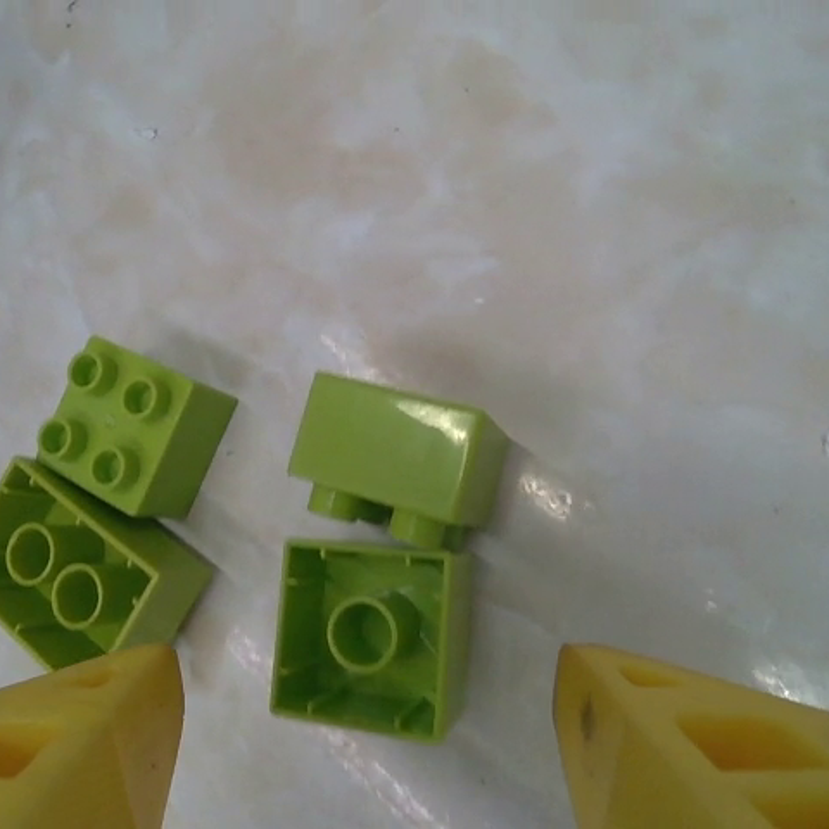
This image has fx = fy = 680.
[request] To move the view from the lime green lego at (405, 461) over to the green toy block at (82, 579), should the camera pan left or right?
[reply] left
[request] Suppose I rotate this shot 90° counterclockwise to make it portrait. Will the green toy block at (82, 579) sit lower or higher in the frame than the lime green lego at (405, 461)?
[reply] lower
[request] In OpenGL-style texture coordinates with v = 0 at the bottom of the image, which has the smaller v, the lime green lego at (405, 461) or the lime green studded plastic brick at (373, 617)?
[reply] the lime green studded plastic brick
